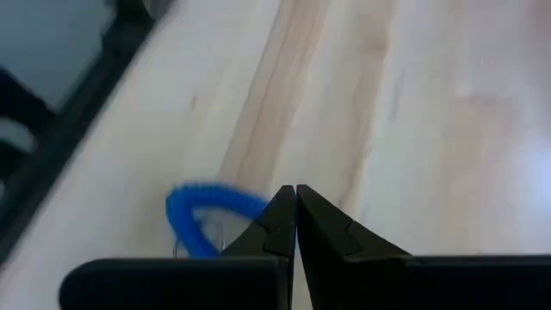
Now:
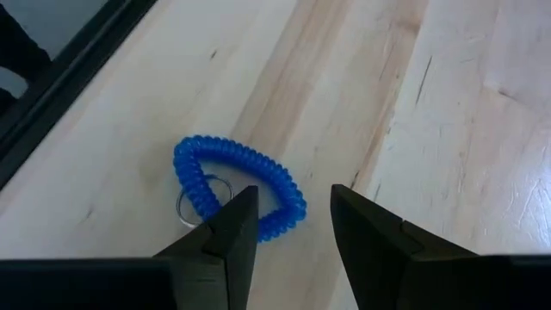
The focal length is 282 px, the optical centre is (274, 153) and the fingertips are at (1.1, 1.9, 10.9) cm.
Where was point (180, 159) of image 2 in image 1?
[172, 208]
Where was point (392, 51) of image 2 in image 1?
[362, 73]
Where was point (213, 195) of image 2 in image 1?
[205, 239]
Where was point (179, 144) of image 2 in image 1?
[170, 195]
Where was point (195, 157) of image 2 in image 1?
[186, 204]
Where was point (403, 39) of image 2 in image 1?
[372, 60]
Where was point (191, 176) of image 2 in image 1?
[184, 223]
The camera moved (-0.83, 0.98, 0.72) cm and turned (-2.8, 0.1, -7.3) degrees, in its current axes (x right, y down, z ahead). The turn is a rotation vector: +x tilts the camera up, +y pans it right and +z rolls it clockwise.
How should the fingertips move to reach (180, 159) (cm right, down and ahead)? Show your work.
Same point in image 1: (172, 208)
Lens distortion: small
Corrected for the turn = (172, 208) rotated by (2.8, -0.1, 7.3) degrees = (167, 181)
Disparity in y = 181 - 159 = 22 px
Pixels from centre = 181 - 153 = 28 px
Depth = (focal length * move down - pixels from centre * move ahead) / disparity = (282 * 0.98 - 28 * 0.72) / 22 = (276.36 - 20.16) / 22 = 256.2 / 22 = 11.6 cm
Right of the camera = (x - centre x) * depth / focal length = (180 - 274) * 11.6 / 282 = -3.9 cm
Down from the camera = (y - centre y) * depth / focal length = (159 - 153) * 11.6 / 282 = 0.2 cm
Offset = (right, down, depth) - fingertips = (-3.9, 0.2, 11.6) - (1.1, 1.9, 10.9) = (-5.0, -1.7, 0.7) cm
Is that point where the fingertips would close? maybe
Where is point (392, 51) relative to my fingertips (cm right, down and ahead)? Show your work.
Same point in image 1: (362, 73)
Lens distortion: small
Corrected for the turn = (362, 73) rotated by (2.8, -0.1, 7.3) degrees = (373, 70)
Disparity in x = 373 - 392 = -19 px
Pixels from centre = 373 - 274 = 99 px
Depth = (focal length * move right - pixels from centre * move ahead) / disparity = (282 * (-0.83) - 99 * 0.72) / (-19) = (-234.06 - 71.28) / (-19) = -305.34 / (-19) = 16.1 cm
Right of the camera = (x - centre x) * depth / focal length = (392 - 274) * 16.1 / 282 = 6.7 cm
Down from the camera = (y - centre y) * depth / focal length = (51 - 153) * 16.1 / 282 = -5.8 cm
Offset = (right, down, depth) - fingertips = (6.7, -5.8, 16.1) - (1.1, 1.9, 10.9) = (5.6, -7.7, 5.2) cm
Is that point where the fingertips would close? no
